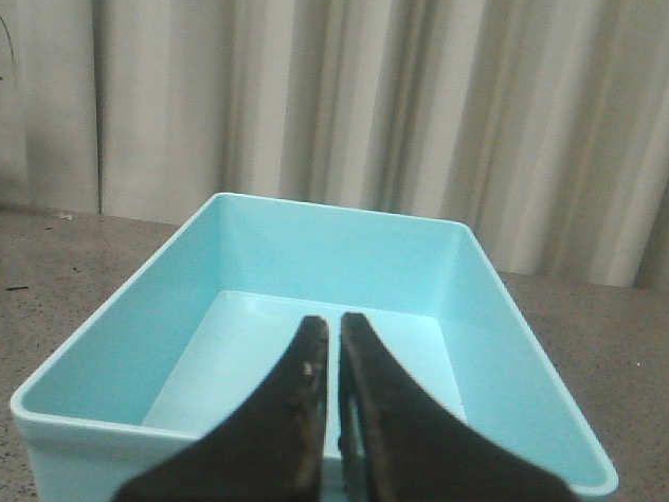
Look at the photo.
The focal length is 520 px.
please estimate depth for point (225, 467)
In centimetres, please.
5.5 centimetres
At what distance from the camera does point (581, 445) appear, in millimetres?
234 millimetres
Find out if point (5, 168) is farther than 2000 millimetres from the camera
no
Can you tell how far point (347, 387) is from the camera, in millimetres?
96 millimetres
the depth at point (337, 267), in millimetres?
516 millimetres
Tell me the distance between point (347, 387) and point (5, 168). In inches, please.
28.5 inches
